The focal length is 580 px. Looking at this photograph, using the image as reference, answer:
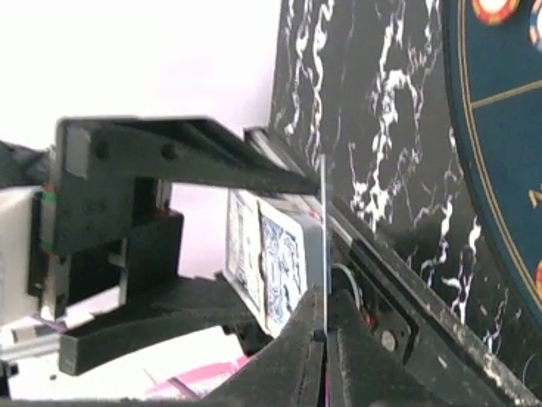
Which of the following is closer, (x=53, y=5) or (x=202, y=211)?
(x=53, y=5)

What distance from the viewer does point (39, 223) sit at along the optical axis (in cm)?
26.6

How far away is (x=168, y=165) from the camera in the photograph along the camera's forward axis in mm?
275

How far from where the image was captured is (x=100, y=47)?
68.6cm

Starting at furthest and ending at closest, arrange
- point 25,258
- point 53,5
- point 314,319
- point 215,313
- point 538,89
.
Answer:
point 53,5, point 538,89, point 215,313, point 25,258, point 314,319

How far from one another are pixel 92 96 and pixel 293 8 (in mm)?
260

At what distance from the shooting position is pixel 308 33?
630 mm

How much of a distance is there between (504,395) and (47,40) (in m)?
0.583

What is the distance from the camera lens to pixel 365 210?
57.3 centimetres

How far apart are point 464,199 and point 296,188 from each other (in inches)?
7.64

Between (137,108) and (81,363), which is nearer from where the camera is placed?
(81,363)

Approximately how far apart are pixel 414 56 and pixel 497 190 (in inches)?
5.46

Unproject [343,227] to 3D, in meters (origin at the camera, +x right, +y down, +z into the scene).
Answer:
(0.080, 0.026, 0.620)

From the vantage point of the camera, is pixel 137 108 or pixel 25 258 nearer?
pixel 25 258

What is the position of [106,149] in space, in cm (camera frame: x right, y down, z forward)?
(-6.9, -2.3, 25.6)

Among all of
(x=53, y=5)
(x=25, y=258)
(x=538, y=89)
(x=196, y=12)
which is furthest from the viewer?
(x=196, y=12)

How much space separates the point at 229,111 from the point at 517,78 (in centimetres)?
47.9

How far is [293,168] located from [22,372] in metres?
0.366

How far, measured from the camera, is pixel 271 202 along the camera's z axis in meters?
0.268

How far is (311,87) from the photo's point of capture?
64.0 cm

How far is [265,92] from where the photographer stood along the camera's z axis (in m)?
0.795

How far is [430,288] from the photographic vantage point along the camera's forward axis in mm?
492

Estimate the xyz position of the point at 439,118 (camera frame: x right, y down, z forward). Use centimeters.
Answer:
(13.4, -6.7, 44.9)
